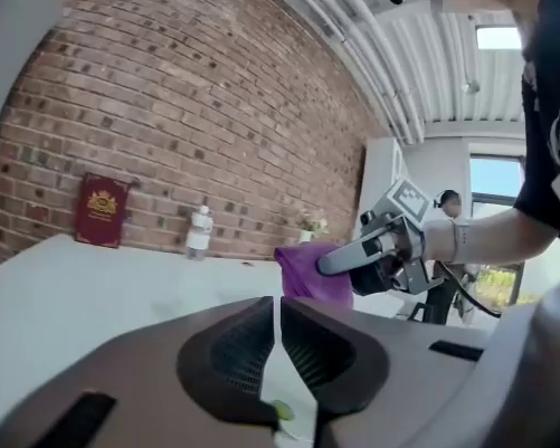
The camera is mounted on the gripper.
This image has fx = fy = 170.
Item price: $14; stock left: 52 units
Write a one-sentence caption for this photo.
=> A gripper's view of a white tabletop beside a brick wall, with a person holding another gripper nearby.
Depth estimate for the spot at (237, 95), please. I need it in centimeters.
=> 65.2 centimeters.
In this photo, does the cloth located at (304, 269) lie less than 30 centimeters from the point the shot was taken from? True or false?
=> True.
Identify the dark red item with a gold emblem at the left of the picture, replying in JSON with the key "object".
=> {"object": "passport"}
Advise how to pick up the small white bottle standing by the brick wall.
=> Grip gently around its middle, keeping upright
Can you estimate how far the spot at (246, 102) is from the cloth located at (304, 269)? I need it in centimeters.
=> 81.9 centimeters.
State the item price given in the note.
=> The item price is $14.
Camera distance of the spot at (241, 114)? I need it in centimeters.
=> 68.8 centimeters.
